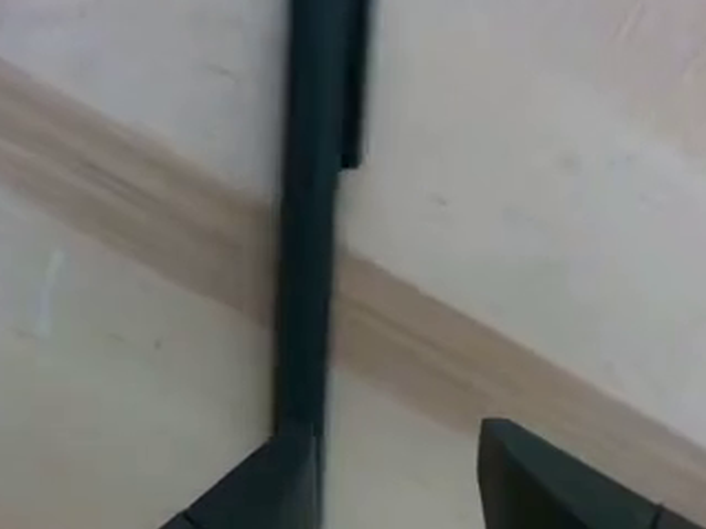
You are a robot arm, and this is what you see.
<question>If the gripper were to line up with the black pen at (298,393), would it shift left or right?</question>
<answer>left</answer>
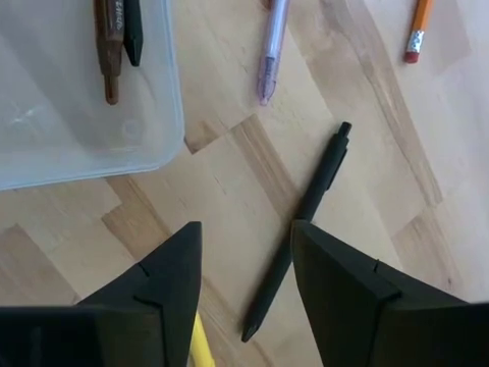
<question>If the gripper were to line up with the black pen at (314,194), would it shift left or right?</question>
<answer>right</answer>
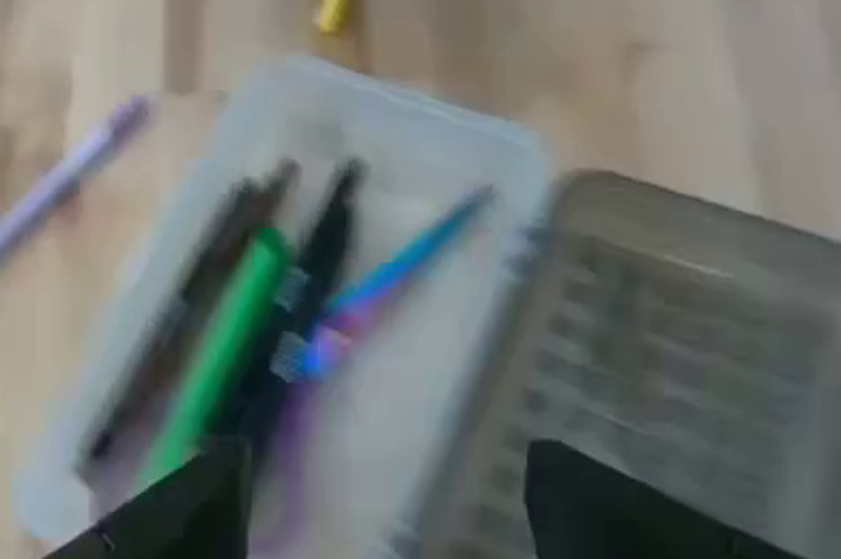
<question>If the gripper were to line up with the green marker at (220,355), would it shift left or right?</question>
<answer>left</answer>
